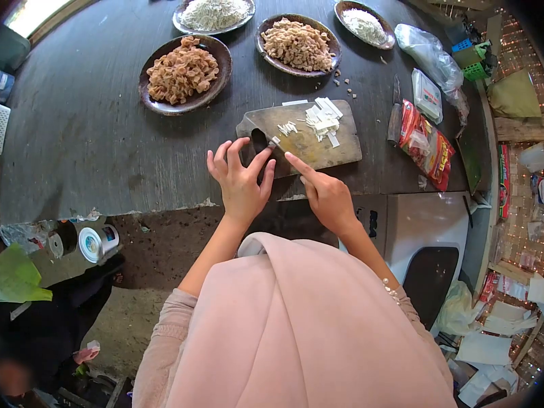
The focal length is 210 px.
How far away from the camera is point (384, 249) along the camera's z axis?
616 mm

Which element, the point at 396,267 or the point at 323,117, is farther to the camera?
the point at 396,267

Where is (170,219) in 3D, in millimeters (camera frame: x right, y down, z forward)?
(-666, 100, 1253)

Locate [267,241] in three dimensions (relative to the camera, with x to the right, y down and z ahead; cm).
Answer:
(-0.5, 4.7, 25.8)

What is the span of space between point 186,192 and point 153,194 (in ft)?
0.222

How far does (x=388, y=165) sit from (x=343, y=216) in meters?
0.218

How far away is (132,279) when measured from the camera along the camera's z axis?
48.94 inches

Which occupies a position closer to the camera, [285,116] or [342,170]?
[285,116]

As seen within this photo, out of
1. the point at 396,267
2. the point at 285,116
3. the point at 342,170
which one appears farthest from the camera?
the point at 396,267

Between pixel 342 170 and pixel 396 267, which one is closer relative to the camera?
pixel 342 170

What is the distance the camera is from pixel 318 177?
0.335m

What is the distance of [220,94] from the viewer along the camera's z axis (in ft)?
1.159

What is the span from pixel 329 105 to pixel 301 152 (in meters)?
0.118

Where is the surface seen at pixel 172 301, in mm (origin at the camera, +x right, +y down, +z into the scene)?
(-174, 171, 307)

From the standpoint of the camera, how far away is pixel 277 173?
14.62 inches

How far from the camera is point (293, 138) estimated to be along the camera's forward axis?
369mm

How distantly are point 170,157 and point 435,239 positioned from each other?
34.62 inches

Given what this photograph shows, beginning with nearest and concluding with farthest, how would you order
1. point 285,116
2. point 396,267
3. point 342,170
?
1. point 285,116
2. point 342,170
3. point 396,267

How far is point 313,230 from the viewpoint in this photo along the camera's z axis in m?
0.584

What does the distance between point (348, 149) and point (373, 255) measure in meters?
0.208

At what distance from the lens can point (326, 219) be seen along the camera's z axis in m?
0.339

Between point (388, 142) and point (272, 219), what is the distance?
40.1 centimetres

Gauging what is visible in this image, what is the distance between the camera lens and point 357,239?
32.0cm
